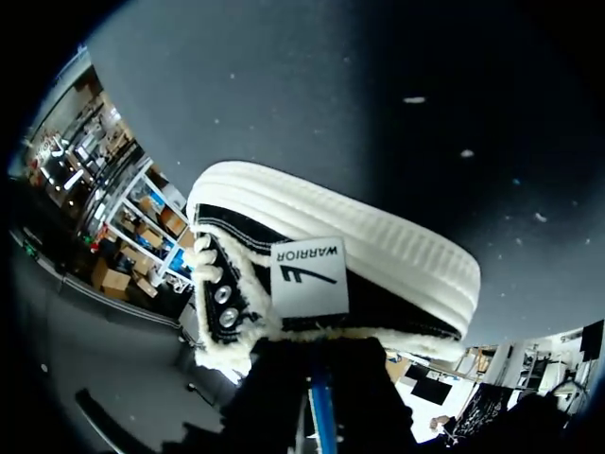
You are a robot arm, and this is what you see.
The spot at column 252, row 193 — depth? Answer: 11.3 cm
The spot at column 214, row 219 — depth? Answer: 12.7 cm
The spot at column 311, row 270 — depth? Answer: 9.0 cm
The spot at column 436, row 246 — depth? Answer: 8.3 cm
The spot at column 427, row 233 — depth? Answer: 8.6 cm
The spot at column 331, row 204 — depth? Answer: 10.2 cm
